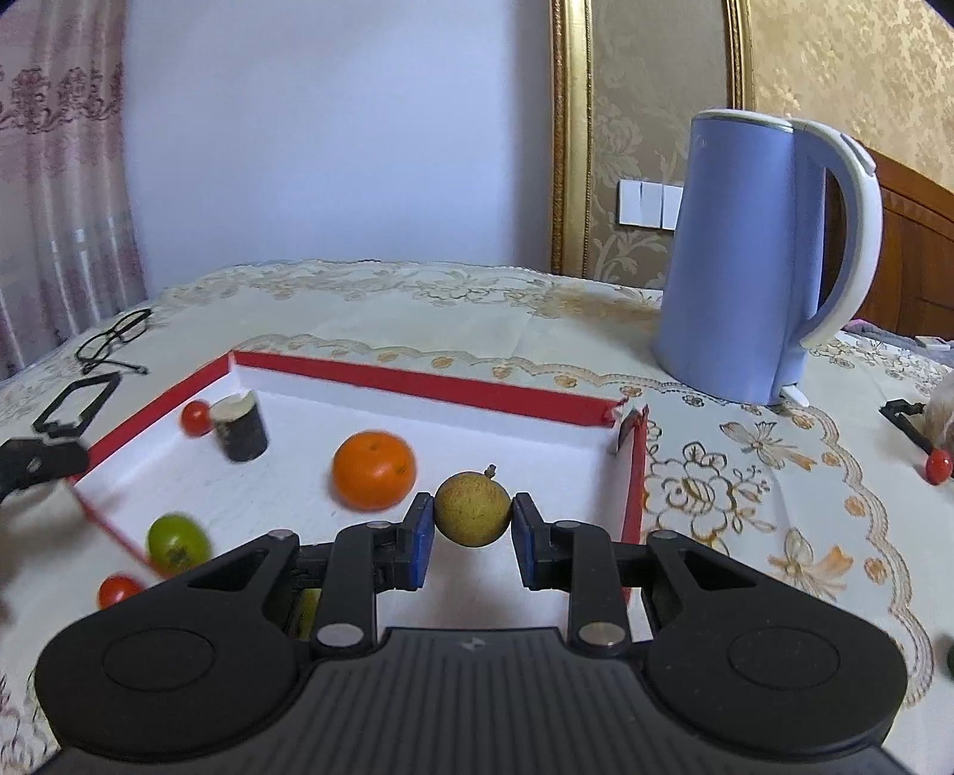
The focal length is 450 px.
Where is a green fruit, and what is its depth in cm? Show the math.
Pixel: (471, 507)
Endpoints: (463, 472), (481, 546)
Size in the image = sqrt((481 - 463)^2 + (546 - 472)^2) = 76 px
Physical size ≈ 2.4 cm
Distance = focal length * physical size / size in the image = 450 * 2.4 / 76 = 14.2 cm
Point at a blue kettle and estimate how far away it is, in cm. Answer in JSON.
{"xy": [740, 318], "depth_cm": 29.2}
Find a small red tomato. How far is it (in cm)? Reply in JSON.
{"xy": [194, 418], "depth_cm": 27.9}
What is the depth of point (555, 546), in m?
0.10
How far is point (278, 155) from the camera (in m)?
0.89
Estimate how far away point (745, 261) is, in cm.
27.4
